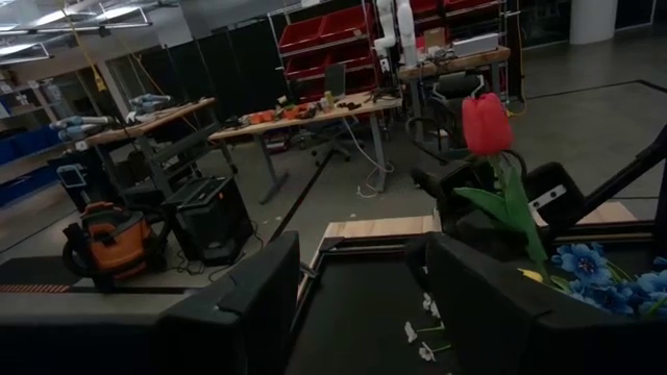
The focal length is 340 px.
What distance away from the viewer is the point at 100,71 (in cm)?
488.5

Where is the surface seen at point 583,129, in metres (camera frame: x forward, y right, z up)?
(3.232, 2.394, 0.594)

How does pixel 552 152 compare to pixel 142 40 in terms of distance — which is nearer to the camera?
pixel 552 152

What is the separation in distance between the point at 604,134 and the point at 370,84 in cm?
237.5

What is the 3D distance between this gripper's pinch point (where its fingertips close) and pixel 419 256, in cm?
28.0

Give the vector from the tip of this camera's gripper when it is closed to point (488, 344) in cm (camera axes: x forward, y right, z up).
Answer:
(-3.8, 2.3, -1.4)

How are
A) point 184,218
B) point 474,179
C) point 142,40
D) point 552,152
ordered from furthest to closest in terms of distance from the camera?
point 142,40, point 552,152, point 184,218, point 474,179

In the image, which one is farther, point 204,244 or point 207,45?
point 207,45

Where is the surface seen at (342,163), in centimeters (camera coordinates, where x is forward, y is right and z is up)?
(397.1, 7.8, 32.9)

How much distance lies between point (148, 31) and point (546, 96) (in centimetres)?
575.3

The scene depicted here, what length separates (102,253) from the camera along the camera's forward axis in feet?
8.209

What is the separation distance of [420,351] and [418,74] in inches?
90.57

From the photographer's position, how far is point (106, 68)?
16.074 ft

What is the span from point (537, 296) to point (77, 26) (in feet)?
21.101

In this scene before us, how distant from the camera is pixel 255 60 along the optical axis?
15.016 ft

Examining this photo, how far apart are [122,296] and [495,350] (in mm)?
3072

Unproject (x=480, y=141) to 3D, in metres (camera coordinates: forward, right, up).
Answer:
(0.244, 0.105, 0.036)

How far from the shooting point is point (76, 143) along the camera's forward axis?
11.034ft

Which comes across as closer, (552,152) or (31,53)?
(552,152)

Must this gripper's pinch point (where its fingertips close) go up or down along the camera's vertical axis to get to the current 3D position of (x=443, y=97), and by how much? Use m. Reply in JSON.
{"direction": "up", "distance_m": 0.182}

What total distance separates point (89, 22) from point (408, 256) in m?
6.272

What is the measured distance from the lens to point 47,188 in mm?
4973

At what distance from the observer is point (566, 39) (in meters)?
5.823

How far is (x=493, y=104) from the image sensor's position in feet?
0.783

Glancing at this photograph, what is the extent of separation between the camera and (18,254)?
141.90 inches

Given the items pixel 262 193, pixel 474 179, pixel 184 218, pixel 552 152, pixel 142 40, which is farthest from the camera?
pixel 142 40

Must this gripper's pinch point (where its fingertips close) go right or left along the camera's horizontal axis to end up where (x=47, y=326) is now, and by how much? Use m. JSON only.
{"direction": "left", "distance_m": 0.041}
